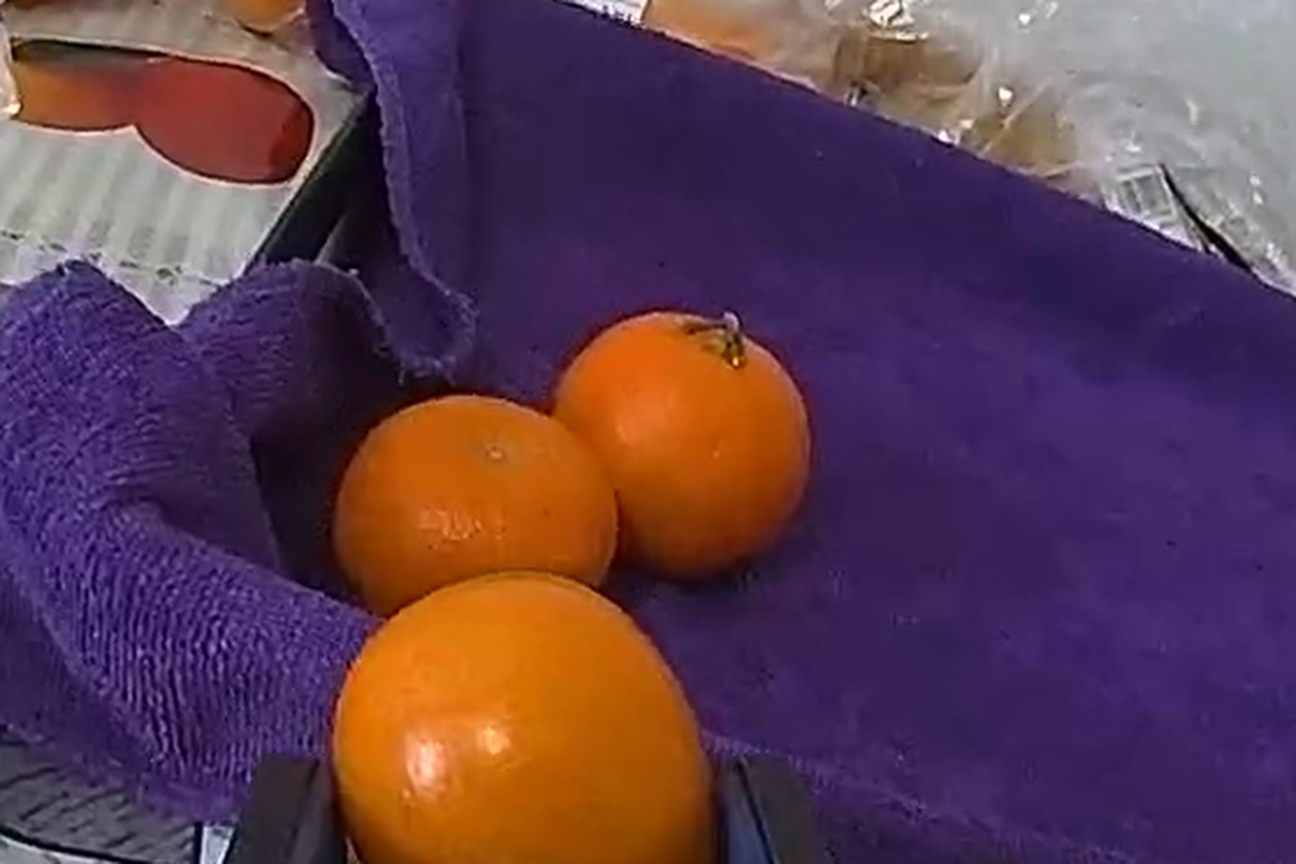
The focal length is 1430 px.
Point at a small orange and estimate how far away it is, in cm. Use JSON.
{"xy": [462, 482], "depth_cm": 19.5}
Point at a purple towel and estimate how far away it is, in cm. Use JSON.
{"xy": [1120, 640], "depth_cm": 25.3}
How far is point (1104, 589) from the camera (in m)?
0.265
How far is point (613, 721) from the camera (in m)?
0.111
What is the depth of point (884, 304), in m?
0.322
